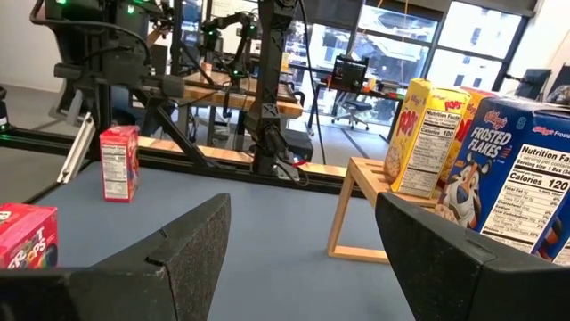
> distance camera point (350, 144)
388.7 centimetres.
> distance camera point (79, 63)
44.3 centimetres.
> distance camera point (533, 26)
397.0 centimetres.
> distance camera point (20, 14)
320.1 centimetres.
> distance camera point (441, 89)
28.6 centimetres.
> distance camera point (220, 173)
66.1 centimetres.
